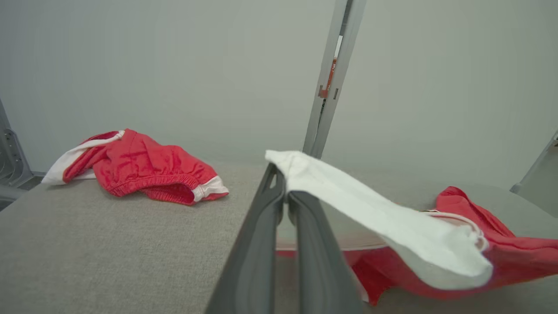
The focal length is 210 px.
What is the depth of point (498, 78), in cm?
67.3
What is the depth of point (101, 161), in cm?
33.0
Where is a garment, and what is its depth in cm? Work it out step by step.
Position in the image: (134, 164)
Edges: (66, 152), (221, 180)
Apparent size = √((221 − 66)² + (180 − 152)²) = 158 px
Real size ≈ 25.2 cm
Depth = focal length × real size ÷ apparent size = 210 × 25.2 ÷ 158 = 33.5 cm
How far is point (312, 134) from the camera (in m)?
0.729
